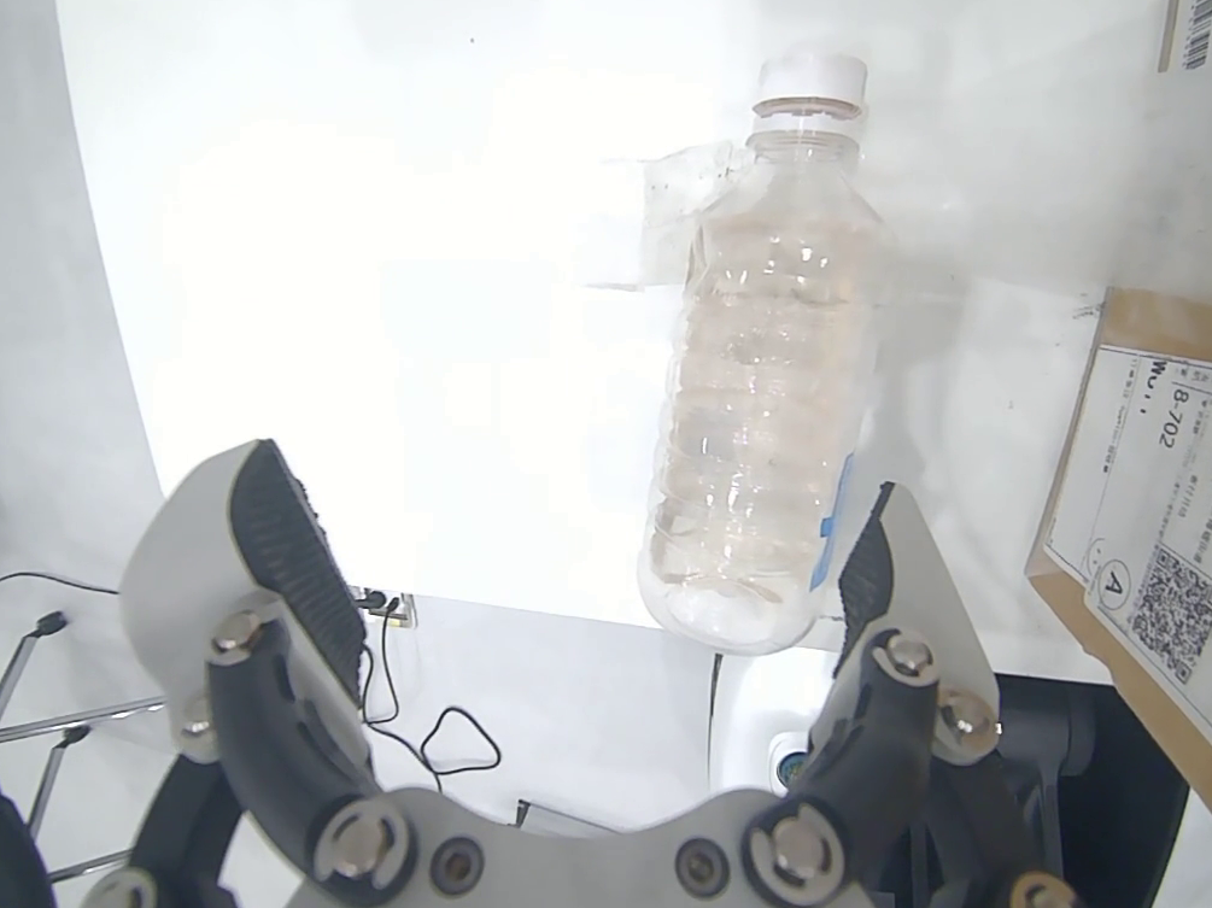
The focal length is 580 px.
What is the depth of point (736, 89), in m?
0.190
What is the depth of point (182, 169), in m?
0.252
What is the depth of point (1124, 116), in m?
0.165
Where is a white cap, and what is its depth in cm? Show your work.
Location: (802, 89)
Endpoints: (759, 90), (864, 93)
Size in pixels = √((864 - 759)² + (93 - 90)²) = 105 px
True size ≈ 2.7 cm
Depth = focal length × true size / size in pixels = 580 × 2.7 / 105 = 14.9 cm
